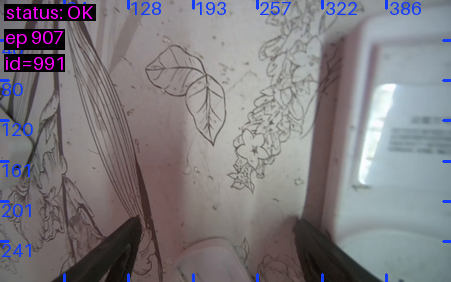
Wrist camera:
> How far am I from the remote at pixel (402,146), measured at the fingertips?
9.7 centimeters.
